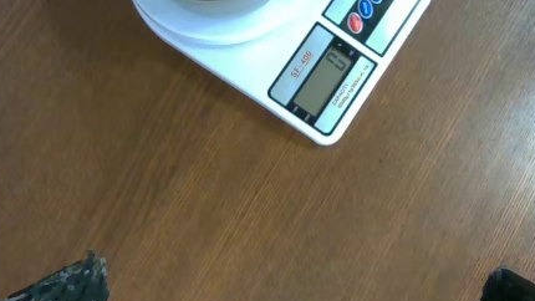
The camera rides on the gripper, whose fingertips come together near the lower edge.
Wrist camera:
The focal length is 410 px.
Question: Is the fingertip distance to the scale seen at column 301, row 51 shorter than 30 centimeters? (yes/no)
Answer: Yes

